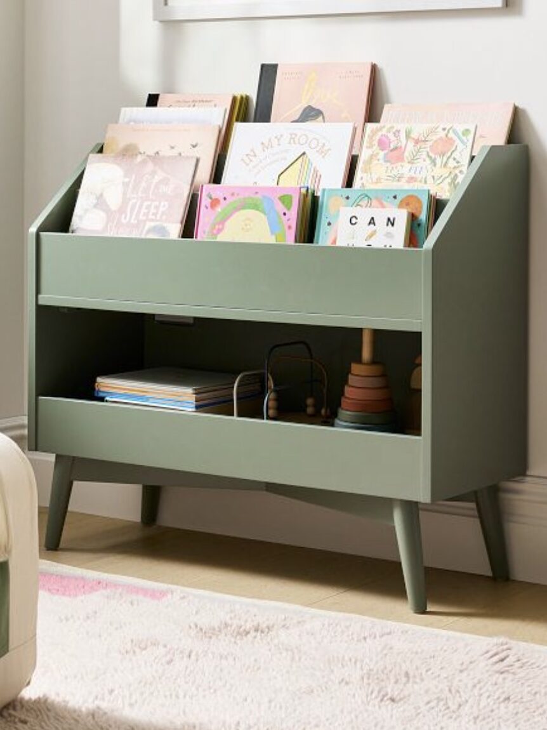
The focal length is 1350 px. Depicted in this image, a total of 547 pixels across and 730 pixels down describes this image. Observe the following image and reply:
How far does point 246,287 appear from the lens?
8.63 ft

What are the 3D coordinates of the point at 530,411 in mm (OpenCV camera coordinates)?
(520, 94, 2734)

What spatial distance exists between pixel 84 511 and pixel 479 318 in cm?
124

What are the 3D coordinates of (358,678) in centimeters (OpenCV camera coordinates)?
(13, 48, 207)

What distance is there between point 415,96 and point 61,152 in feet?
3.11

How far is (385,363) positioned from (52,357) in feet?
2.41

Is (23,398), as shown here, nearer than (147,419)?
No

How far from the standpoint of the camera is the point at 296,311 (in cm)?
258

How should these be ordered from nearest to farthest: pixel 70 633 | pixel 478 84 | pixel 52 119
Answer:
1. pixel 70 633
2. pixel 478 84
3. pixel 52 119

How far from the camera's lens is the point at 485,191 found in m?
2.53

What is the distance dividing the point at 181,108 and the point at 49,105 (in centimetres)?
45

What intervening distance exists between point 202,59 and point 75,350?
0.71 meters

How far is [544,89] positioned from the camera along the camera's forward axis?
2637mm

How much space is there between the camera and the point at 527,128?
266 centimetres

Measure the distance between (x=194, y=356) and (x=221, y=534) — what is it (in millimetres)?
414

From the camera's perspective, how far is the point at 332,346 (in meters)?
2.91

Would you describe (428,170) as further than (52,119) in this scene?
No

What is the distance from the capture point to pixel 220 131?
2.92 meters

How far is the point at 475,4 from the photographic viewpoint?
2.69 m

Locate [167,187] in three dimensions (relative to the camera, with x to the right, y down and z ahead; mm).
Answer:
(-224, -373, 2844)

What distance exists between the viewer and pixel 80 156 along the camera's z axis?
127 inches

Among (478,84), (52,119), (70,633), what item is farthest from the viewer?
(52,119)
